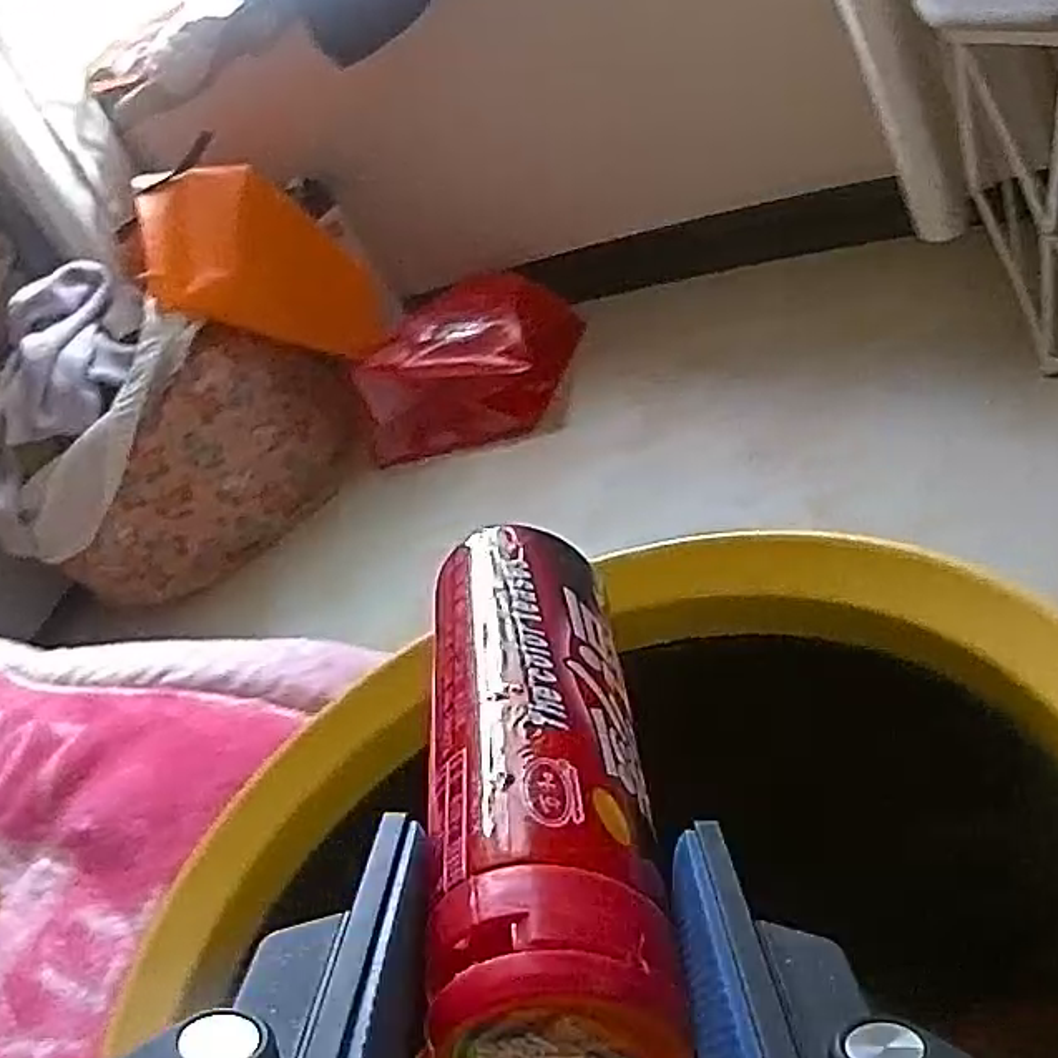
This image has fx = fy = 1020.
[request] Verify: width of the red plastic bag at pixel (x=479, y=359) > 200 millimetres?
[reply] yes
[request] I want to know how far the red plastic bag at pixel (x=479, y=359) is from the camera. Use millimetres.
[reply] 1476 millimetres
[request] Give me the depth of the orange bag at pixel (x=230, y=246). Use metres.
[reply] 1.438 metres
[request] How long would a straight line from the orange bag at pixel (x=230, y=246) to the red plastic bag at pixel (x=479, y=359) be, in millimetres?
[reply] 427 millimetres
